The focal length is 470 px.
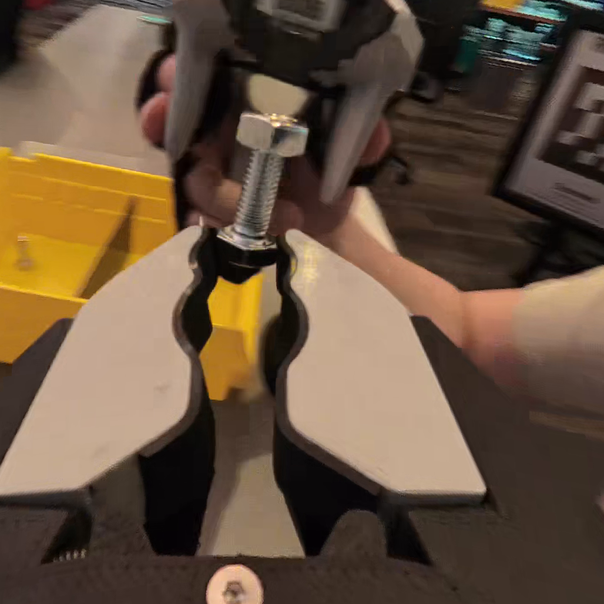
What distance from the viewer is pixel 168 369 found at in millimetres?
81

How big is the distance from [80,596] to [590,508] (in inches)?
2.49

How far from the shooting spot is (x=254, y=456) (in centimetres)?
39.2

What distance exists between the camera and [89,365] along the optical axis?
0.263 ft

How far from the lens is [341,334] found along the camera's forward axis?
0.302 feet

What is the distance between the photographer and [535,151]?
32.55 inches

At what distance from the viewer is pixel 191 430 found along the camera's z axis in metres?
0.072

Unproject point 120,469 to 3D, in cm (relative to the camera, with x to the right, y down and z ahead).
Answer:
(-2.6, 2.3, 6.6)

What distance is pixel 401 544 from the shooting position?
0.067m

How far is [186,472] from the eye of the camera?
0.073m

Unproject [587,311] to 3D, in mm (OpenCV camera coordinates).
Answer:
(196, 5, 361)

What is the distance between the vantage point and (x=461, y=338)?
0.419m

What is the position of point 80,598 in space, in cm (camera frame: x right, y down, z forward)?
(-2.4, 3.1, 5.0)
